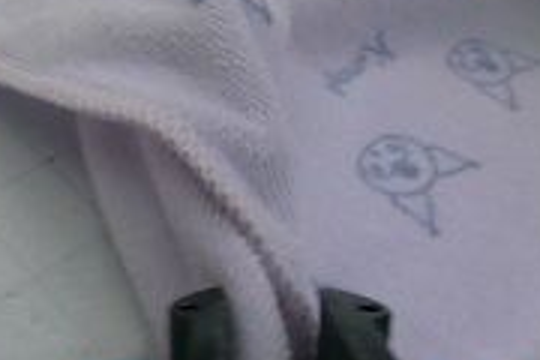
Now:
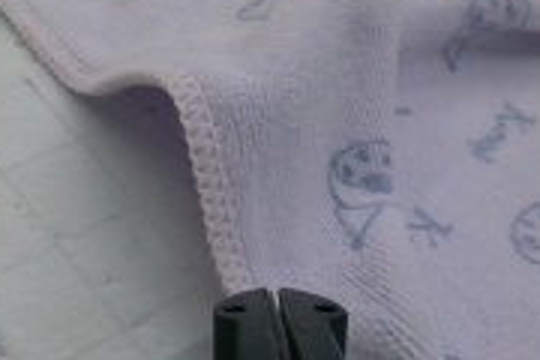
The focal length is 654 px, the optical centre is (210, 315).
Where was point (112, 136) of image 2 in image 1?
[6, 196]
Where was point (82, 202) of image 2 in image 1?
out of view
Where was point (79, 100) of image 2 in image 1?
out of view
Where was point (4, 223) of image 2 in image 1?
out of view
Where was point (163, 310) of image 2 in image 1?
out of view
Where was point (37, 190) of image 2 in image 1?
out of view
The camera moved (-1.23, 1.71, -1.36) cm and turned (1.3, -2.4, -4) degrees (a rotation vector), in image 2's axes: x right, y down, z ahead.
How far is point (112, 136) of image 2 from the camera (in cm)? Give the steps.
Same point in image 1: (6, 196)
Lens distortion: small
Without the rotation = (6, 196) rotated by (-1.3, 2.4, 4) degrees = (45, 200)
Shift in x = 45 - 112 = -67 px
Pixels from centre = 45 - 210 = -165 px
Depth = (focal length · move right - pixels from centre · move ahead) / shift = (654 · (-1.23) - (-165) · (-1.36)) / (-67) = (-804.42 - 224.4) / (-67) = -1028.82 / (-67) = 15.4 cm
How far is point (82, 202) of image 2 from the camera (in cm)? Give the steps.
Same point in image 1: out of view, so can't triangulate
Depth by eye ≈ 14.0 cm
